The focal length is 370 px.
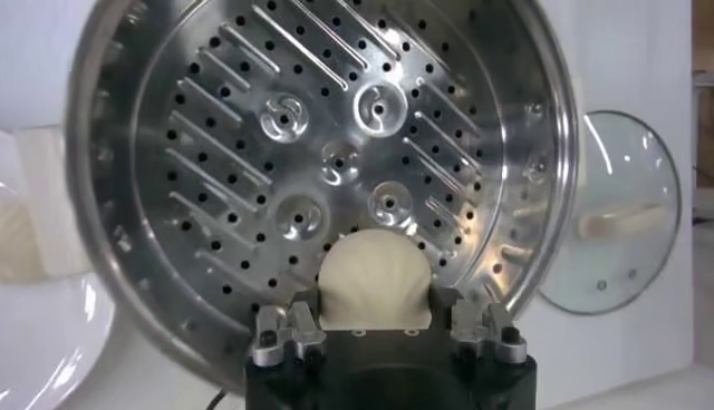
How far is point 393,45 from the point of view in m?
0.278

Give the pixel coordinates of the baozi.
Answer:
(374, 279)

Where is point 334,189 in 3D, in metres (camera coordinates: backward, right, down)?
(-0.278, -0.019, -0.017)

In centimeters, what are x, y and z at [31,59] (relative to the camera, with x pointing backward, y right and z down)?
(-35.1, -31.6, -14.7)

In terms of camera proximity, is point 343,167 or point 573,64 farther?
point 573,64

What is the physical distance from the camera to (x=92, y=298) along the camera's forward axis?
36.6 cm

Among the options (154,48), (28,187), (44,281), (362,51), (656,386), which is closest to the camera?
(28,187)

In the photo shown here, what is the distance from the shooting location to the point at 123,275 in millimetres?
192

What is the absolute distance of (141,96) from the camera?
0.768ft

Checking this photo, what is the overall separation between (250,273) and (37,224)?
4.96 inches

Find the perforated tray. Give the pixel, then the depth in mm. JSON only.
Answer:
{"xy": [314, 167], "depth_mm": 273}

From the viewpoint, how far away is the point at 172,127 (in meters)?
0.249

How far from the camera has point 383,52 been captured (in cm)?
27.7

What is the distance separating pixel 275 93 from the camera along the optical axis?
0.262m

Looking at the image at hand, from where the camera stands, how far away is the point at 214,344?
0.778ft

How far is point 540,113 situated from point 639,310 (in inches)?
18.38

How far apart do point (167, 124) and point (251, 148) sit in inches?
2.24

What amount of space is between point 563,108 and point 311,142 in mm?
172

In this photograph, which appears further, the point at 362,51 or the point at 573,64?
the point at 573,64
